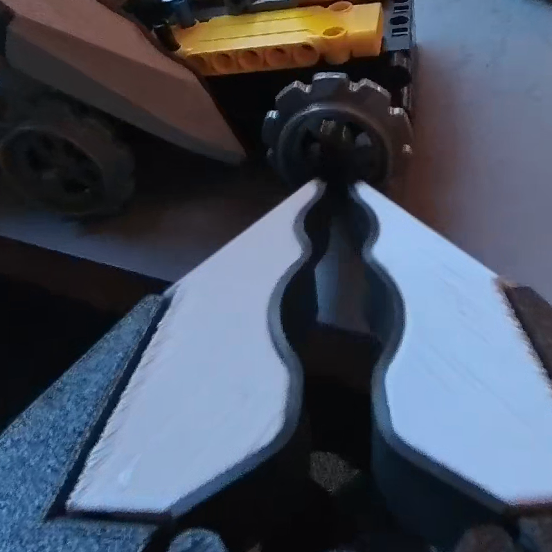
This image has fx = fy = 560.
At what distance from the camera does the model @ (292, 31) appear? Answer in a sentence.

It's about 15.4 cm away.

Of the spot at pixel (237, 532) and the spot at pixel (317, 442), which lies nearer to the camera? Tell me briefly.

The spot at pixel (237, 532).

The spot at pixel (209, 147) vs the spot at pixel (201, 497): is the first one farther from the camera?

Yep.

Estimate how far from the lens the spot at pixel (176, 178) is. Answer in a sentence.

It's about 18.7 cm away.

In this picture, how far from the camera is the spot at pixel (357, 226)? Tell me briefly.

Roughly 12.6 cm.

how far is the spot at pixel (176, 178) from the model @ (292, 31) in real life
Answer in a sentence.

I'd say 6.1 cm.

